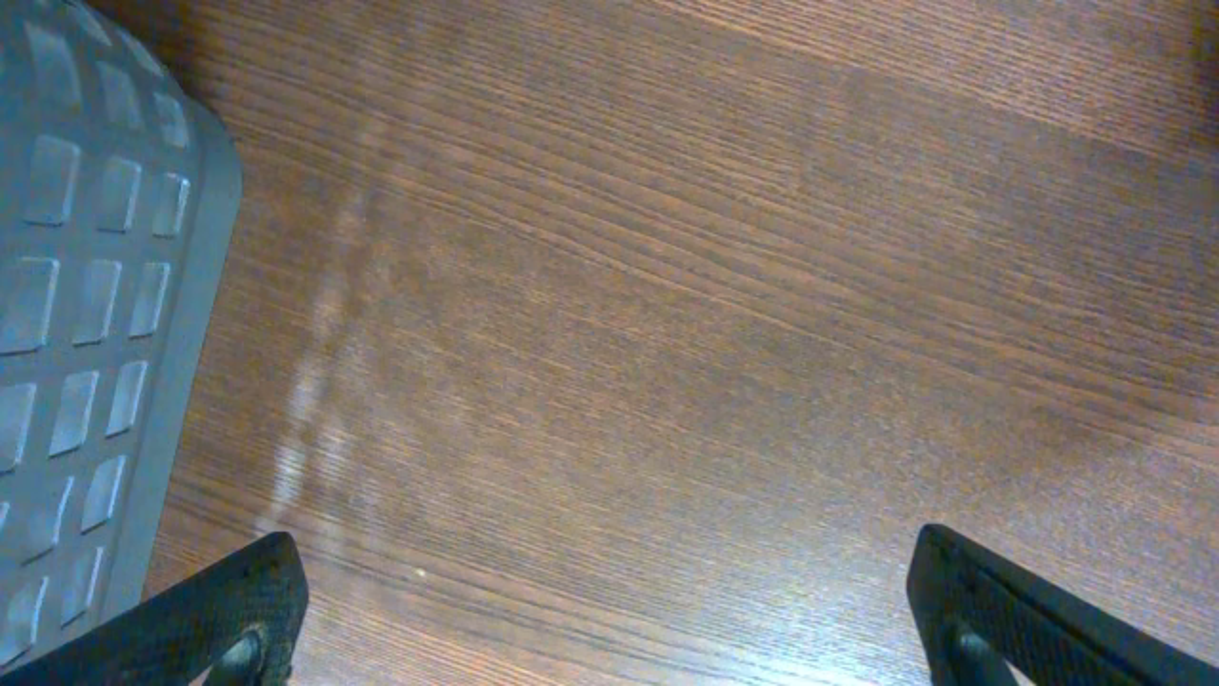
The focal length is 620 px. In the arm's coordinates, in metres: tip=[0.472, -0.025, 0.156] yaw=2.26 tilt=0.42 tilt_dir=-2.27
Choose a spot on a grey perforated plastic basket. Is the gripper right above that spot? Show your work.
Grey perforated plastic basket: at (120, 172)
Going straight down, the gripper lands at: (638, 410)
Offset right in the image ≈ -0.154 m
Offset up in the image ≈ 0.080 m
Image right, in the arm's axes = (cos(yaw), sin(yaw)) = (cos(2.26), sin(2.26)) = (-0.636, 0.772)
Image up, in the arm's axes = (-sin(yaw), cos(yaw)) = (-0.772, -0.636)
Move = offset right × image right + offset up × image up = -0.154 × (-0.636, 0.772) + 0.080 × (-0.772, -0.636) = (0.036, -0.170) m
Target = tip + move = (0.472, -0.025) + (0.036, -0.170) = (0.508, -0.195) m
Distance to move = √(0.036² + (-0.170)²) = 0.174 m
Lined up (within 0.02 m)? 0.174 ≥ 0.02, so no
